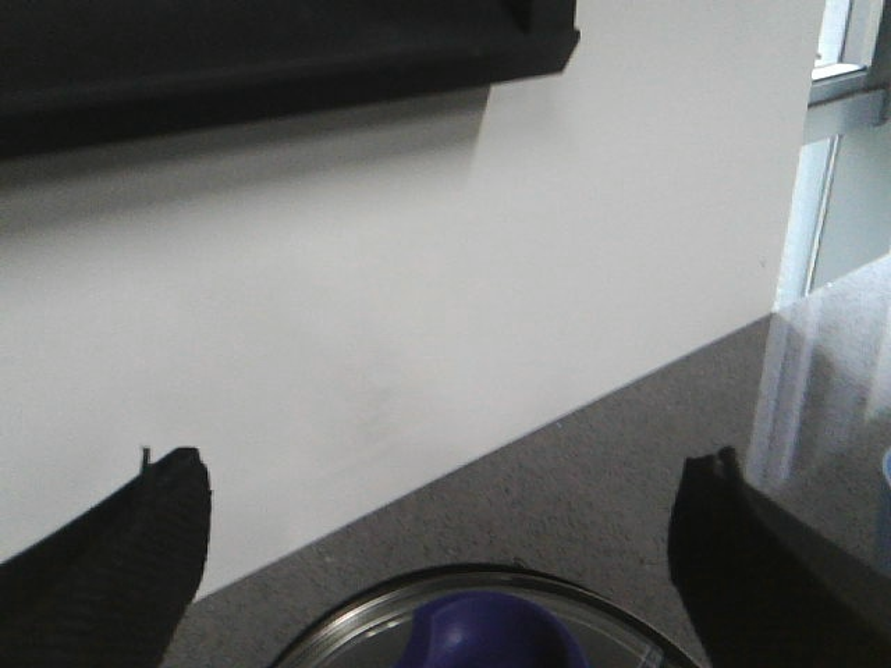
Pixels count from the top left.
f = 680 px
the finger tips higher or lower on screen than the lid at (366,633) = higher
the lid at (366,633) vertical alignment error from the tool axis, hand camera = 13 cm down
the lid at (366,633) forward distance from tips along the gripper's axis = 10 cm
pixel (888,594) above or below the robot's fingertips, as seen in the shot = below
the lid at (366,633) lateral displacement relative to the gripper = 3 cm left
